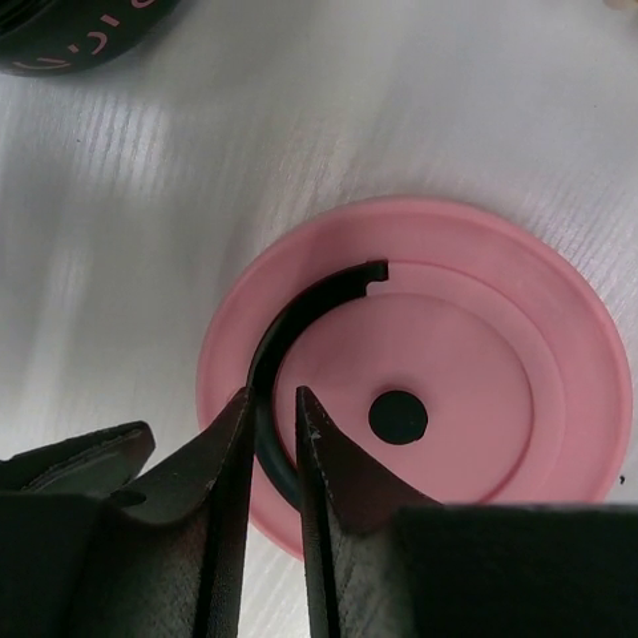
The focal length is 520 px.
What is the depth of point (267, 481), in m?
0.164
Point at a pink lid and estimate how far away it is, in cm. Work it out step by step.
Location: (485, 331)
Edges: (230, 292), (630, 401)
Span in the image = sqrt((630 - 230)^2 + (401 - 292)^2) = 415 px
Physical span: about 11.4 cm
Depth = focal length * physical span / span in the image = 520 * 11.4 / 415 = 14.3 cm
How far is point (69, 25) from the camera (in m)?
0.117
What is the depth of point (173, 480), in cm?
8.2
